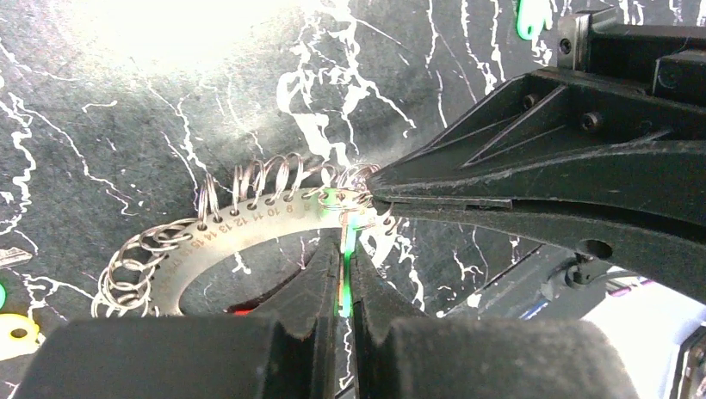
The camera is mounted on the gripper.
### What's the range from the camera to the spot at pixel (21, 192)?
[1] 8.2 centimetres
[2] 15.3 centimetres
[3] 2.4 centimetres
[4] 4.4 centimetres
2

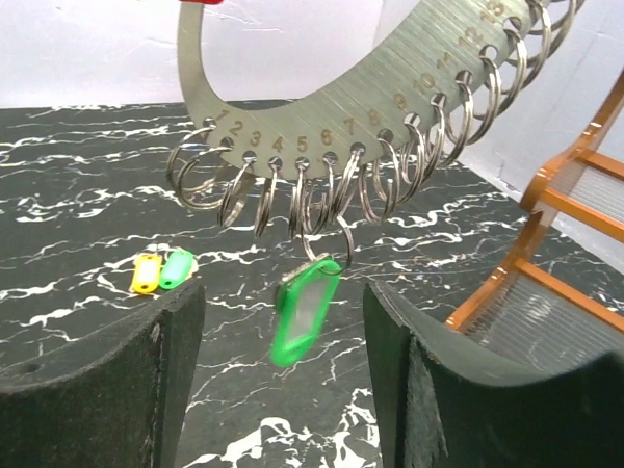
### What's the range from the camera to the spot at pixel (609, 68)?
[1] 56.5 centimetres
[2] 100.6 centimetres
1

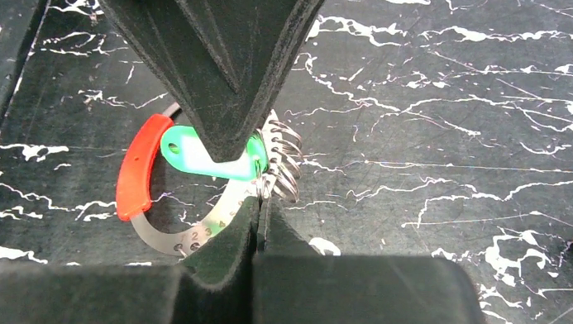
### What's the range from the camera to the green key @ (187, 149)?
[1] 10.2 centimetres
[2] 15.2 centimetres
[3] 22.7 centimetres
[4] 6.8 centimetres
2

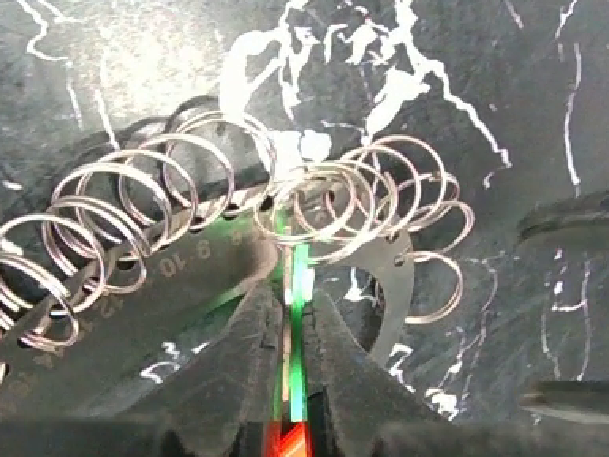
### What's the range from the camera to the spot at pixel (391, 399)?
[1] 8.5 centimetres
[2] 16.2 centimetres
1

